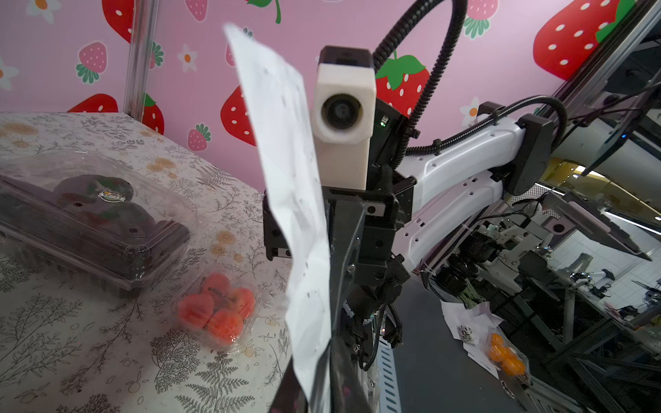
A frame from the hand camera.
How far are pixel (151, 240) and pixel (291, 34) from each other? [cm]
54.6 cm.
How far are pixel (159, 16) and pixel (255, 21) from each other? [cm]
26.7 cm.
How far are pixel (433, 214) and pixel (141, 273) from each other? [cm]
39.7 cm.
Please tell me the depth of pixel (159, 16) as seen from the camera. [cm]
60.4 cm.
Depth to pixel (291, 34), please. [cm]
56.5 cm.
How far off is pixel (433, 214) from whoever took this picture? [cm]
36.8 cm.
